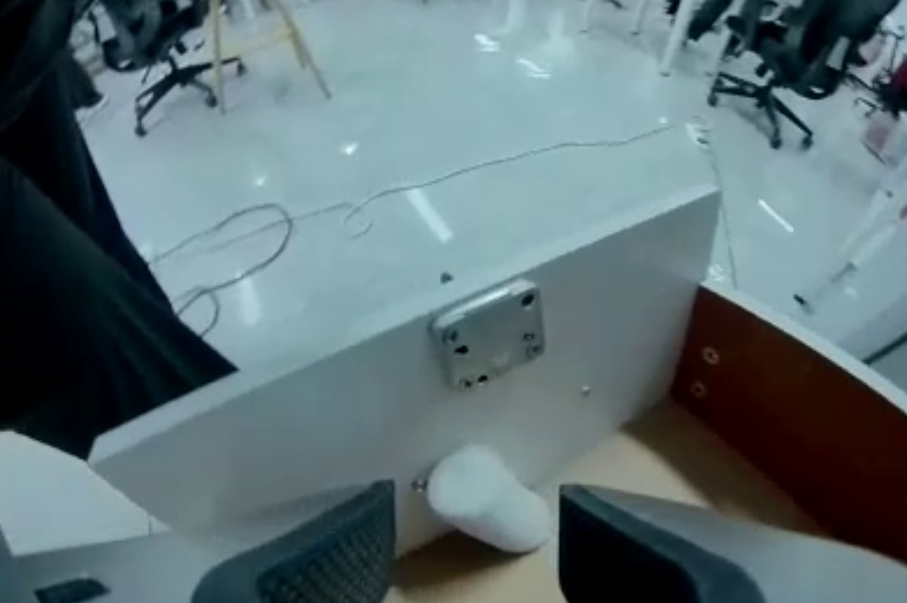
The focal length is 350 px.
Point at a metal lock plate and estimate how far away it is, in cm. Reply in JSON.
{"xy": [492, 335], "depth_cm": 13.0}
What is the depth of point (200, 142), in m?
1.081
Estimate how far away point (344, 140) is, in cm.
107.7
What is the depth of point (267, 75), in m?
1.340
